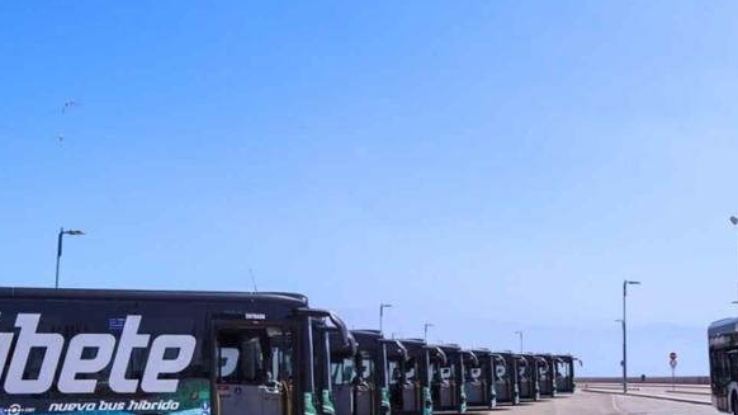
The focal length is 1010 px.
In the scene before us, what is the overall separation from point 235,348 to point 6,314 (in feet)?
11.7

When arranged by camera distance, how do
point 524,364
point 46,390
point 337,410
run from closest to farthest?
1. point 46,390
2. point 337,410
3. point 524,364

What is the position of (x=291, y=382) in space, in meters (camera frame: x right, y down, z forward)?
(-1.28, 2.87, 16.56)

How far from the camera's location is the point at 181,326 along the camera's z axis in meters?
15.7

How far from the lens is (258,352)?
16.9 meters

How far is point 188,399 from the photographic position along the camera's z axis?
15.4 m

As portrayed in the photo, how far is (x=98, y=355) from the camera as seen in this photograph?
1520 cm

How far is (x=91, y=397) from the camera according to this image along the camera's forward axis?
15052 mm

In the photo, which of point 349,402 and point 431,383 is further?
point 431,383

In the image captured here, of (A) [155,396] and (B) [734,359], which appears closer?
(A) [155,396]

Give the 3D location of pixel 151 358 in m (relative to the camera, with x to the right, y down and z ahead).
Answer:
(-3.31, 2.31, 15.44)

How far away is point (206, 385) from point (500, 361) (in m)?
32.1

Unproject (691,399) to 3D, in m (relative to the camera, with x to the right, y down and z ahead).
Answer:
(18.49, 10.98, 57.33)

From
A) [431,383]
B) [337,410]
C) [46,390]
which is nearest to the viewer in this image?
[46,390]

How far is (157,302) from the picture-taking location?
15.7 meters

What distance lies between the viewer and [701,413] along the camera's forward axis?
3871 centimetres

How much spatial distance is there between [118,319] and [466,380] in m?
26.1

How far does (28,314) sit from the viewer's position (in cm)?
1515

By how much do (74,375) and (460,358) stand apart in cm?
2403

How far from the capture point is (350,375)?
2714cm

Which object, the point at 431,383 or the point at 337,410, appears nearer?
the point at 337,410

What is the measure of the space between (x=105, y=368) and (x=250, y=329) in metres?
2.43

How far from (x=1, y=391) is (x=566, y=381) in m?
56.3
